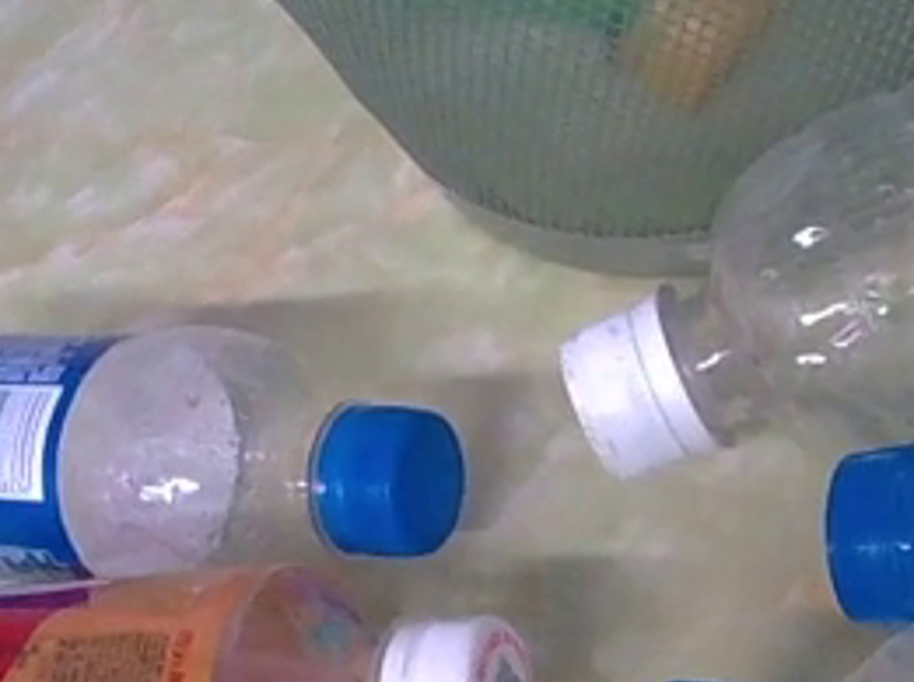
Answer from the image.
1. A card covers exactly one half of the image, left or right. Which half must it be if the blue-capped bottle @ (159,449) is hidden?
Left.
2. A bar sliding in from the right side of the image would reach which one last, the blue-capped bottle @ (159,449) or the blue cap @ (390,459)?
The blue-capped bottle.
